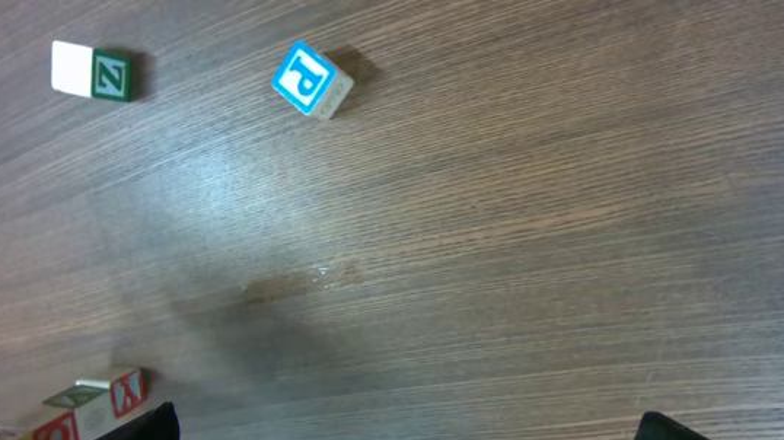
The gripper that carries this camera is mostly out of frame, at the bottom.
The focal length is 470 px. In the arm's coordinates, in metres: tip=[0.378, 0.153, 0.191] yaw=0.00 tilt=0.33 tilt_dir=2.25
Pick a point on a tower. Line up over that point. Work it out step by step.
Tower: pixel (61, 426)
Going straight down, the gripper lands at: (477, 263)
Error right in the picture ≈ -0.254 m
Error up in the picture ≈ -0.105 m
Picture right, in the arm's axes = (cos(yaw), sin(yaw)) = (cos(0.00), sin(0.00)) = (1.000, 0.000)
Picture up, in the arm's axes = (-sin(yaw), cos(yaw)) = (0.000, 1.000)
Move = error right × picture right + error up × picture up = -0.254 × (1.000, 0.000) + (-0.105) × (0.000, 1.000) = (-0.254, -0.105) m
Target = tip + move = (0.378, 0.153) + (-0.254, -0.105) = (0.124, 0.048) m
Distance to move = √((-0.254)² + (-0.105)²) = 0.275 m
Lined up to begin with (within 0.02 m)? 0.275 ≥ 0.02, so no
